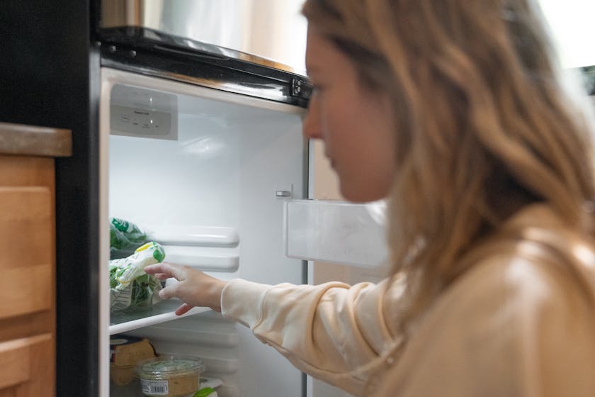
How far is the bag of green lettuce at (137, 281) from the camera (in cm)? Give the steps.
Opposite edges: (137, 247), (137, 309)
Actual size ≈ 13.0 cm
Size in pixels = 309 − 247 = 62 px
Focal length ≈ 610 px
Depth = focal length × actual size ÷ size in pixels = 610 × 13.0 ÷ 62 = 127.9 cm
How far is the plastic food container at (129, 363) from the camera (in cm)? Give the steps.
Opposite edges: (124, 335), (124, 385)
Actual size ≈ 12.1 cm
Size in pixels = 385 − 335 = 50 px
Depth = focal length × actual size ÷ size in pixels = 610 × 12.1 ÷ 50 = 147.6 cm
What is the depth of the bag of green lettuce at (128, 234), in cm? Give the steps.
Opposite edges: (110, 236), (147, 236)
Actual size ≈ 8.6 cm
Size in pixels = 147 − 110 = 37 px
Depth = focal length × actual size ÷ size in pixels = 610 × 8.6 ÷ 37 = 141.8 cm
